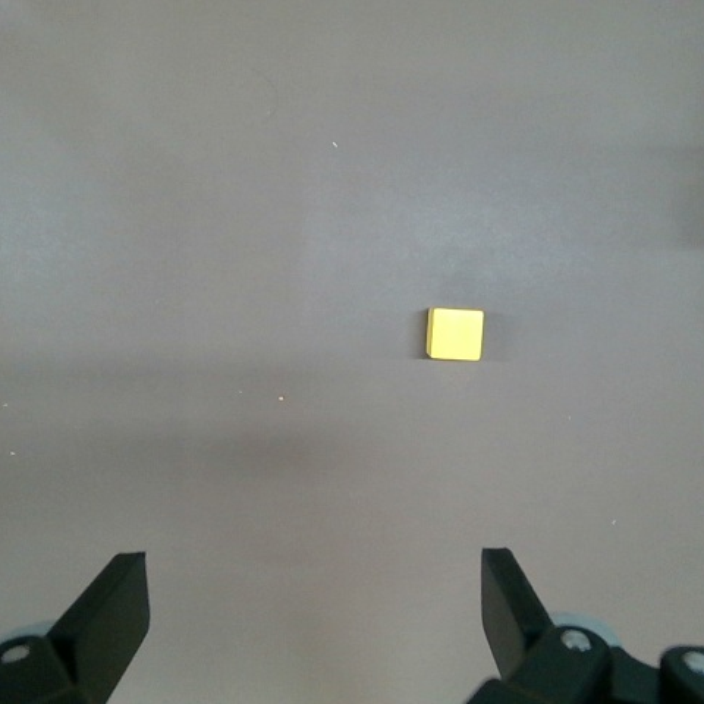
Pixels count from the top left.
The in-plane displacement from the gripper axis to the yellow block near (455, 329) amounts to 11.6 cm right and 3.8 cm up.
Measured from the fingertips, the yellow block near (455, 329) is 42.2 cm away.
